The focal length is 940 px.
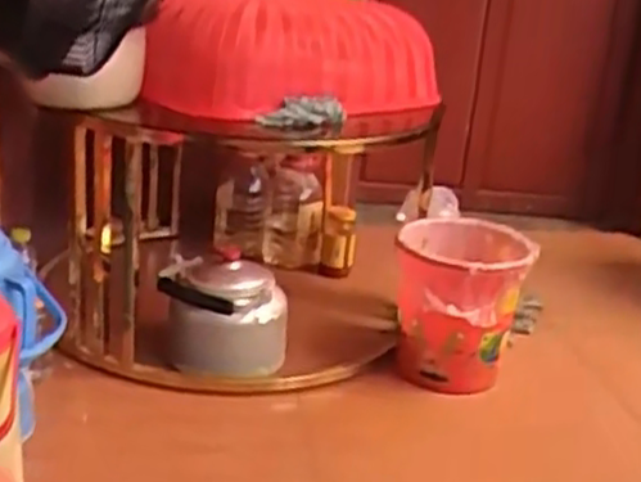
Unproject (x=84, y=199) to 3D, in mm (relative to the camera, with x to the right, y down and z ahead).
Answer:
(-411, -71, 1634)

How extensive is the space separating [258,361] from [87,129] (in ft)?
1.58

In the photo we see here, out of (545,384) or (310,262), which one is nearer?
(545,384)

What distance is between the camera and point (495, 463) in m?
1.38

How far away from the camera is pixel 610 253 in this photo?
7.343 feet

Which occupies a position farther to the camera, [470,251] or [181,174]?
[181,174]

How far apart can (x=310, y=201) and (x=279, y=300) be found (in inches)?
19.92

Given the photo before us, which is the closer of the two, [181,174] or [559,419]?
[559,419]

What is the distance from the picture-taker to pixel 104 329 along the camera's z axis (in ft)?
5.37

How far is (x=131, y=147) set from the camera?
1.45 metres

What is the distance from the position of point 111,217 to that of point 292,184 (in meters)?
0.52

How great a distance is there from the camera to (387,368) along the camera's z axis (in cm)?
169.8

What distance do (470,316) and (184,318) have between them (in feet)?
1.58

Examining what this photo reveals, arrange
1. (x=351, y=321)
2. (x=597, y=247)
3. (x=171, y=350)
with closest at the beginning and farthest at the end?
(x=171, y=350) → (x=351, y=321) → (x=597, y=247)

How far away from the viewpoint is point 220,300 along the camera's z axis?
5.006 ft

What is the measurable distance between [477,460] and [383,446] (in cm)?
14.0

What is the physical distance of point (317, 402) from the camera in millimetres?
1560

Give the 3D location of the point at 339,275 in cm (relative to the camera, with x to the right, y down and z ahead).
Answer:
(4.2, 7.5, 203.8)

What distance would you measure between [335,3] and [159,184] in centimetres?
81.5

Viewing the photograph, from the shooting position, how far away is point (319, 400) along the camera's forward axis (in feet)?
5.13

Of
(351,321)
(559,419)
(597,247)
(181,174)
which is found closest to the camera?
(559,419)

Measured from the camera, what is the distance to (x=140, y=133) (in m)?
1.41

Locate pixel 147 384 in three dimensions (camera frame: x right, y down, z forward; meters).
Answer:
(-0.288, 0.239, 1.552)
